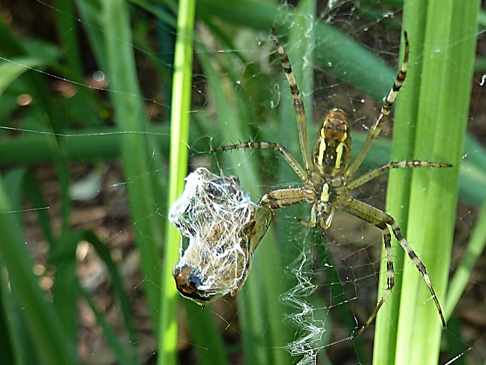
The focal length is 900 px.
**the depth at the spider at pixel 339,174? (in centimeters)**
Approx. 11.0 centimeters

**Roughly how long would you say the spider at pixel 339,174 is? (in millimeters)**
Approx. 41 millimeters

